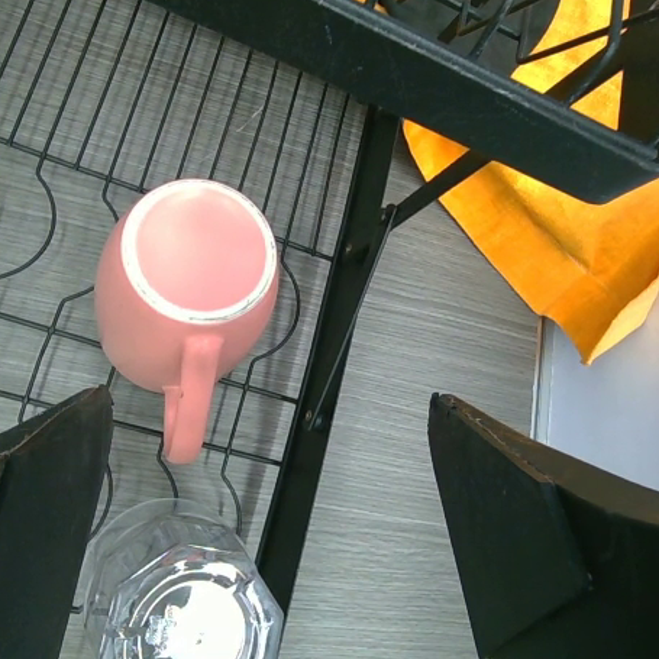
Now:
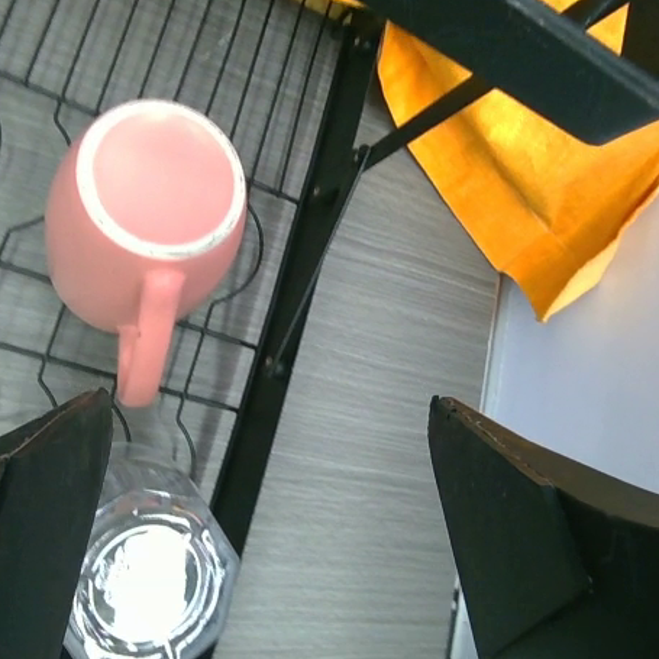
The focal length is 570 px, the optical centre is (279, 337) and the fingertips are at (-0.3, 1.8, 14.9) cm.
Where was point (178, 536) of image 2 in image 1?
[223, 591]
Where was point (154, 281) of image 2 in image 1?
[193, 345]
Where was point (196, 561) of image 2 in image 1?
[241, 616]
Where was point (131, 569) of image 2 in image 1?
[178, 626]
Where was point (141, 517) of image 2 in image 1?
[186, 572]
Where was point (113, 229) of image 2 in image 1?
[155, 298]
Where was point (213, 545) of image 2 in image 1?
[258, 600]
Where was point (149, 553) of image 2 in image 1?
[196, 610]
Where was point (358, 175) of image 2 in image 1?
[386, 233]
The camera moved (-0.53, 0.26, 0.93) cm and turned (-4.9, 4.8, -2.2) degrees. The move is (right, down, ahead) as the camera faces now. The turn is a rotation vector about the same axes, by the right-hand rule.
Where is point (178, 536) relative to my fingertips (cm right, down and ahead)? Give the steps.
Match in image 1: (223, 591)
Lens distortion: small
Corrected for the turn = (223, 591) rotated by (4.9, -4.8, 2.2) degrees = (168, 534)
Parallax in x = 168 − 178 = -10 px
Pixels from centre = 168 − 279 = -111 px
Depth = (focal length × move right − pixels from centre × move ahead) ÷ parallax = (570 × (-0.53) − (-111) × 0.93) ÷ (-10) = (-302.1 − (-103.23)) ÷ (-10) = -198.87 ÷ (-10) = 19.9 cm
Right of the camera = (x − centre x) × depth ÷ focal length = (178 − 279) × 19.9 ÷ 570 = -3.5 cm
Down from the camera = (y − centre y) × depth ÷ focal length = (536 − 337) × 19.9 ÷ 570 = 6.9 cm
Offset = (right, down, depth) − fingertips = (-3.5, 6.9, 19.9) − (-0.3, 1.8, 14.9) = (-3.2, 5.1, 5.0) cm
Is that point where the fingertips would close? no
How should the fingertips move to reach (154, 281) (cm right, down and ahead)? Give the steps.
Match in image 1: (193, 345)
Lens distortion: small, but the point shifts too little to triangulate reliably
Depth ≈ 19.6 cm
Right of the camera = (x − centre x) × depth ÷ focal length = (154 − 279) × 19.6 ÷ 570 = -4.3 cm
Down from the camera = (y − centre y) × depth ÷ focal length = (281 − 337) × 19.6 ÷ 570 = -1.9 cm
Offset = (right, down, depth) − fingertips = (-4.3, -1.9, 19.6) − (-0.3, 1.8, 14.9) = (-4.0, -3.7, 4.7) cm
Is that point where the fingertips would close? no
